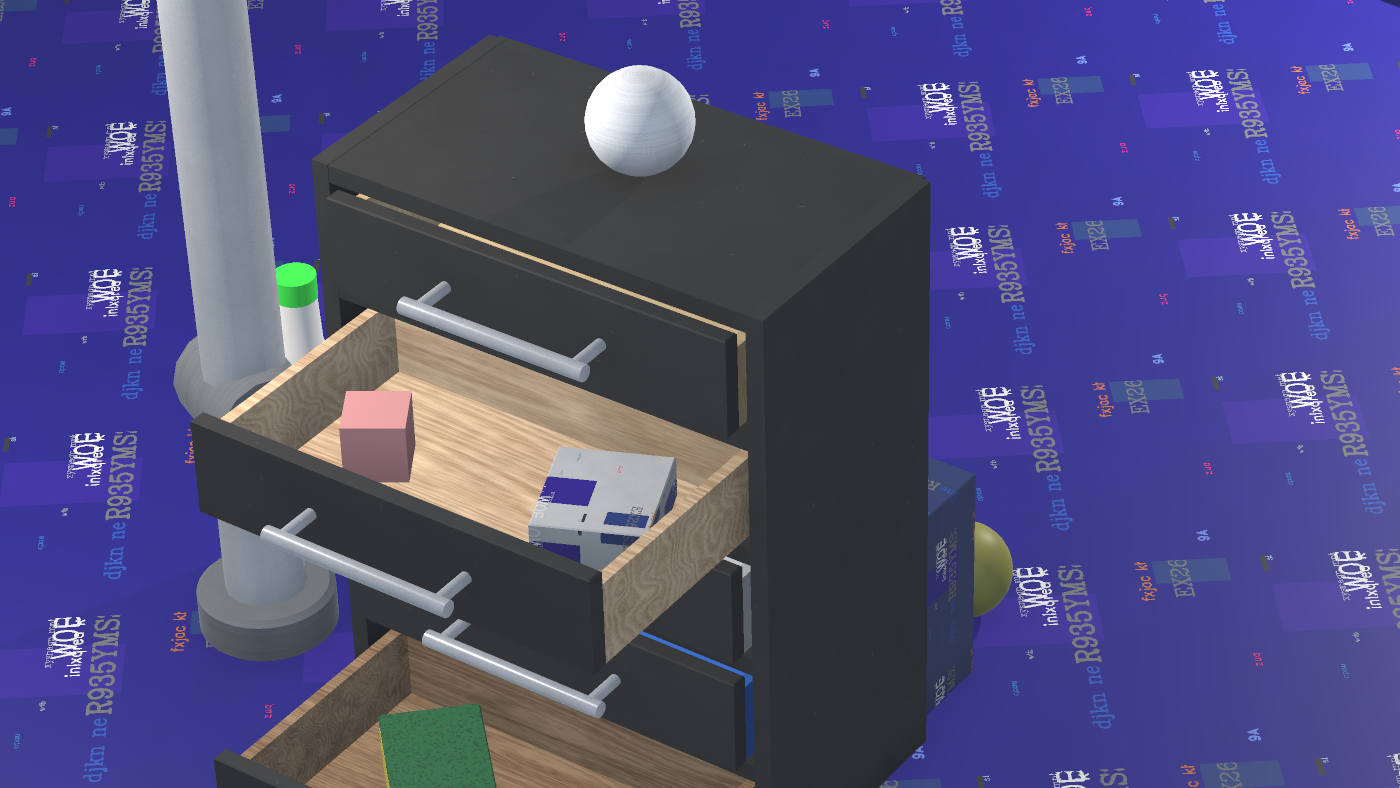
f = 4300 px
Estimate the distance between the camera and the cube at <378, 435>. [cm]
Approximately 260 centimetres.
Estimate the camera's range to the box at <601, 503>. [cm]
Approximately 255 centimetres.
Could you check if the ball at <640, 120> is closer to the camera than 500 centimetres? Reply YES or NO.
YES.
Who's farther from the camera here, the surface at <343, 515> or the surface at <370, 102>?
The surface at <370, 102>.
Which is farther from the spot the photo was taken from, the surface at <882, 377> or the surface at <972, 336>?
The surface at <972, 336>.
